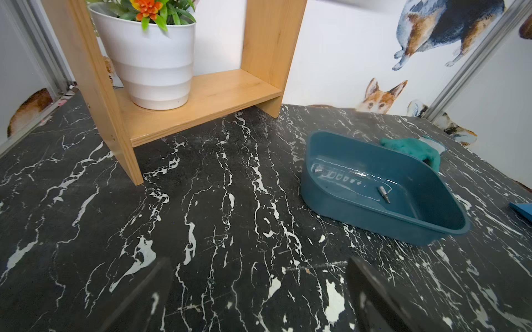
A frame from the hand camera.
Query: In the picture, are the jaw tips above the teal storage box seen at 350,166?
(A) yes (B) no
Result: B
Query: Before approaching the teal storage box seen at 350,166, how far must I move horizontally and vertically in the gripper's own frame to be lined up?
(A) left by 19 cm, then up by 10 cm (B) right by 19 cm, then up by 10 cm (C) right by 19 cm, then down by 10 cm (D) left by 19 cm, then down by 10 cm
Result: C
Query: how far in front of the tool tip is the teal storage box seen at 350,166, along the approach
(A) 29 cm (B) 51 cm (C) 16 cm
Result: A
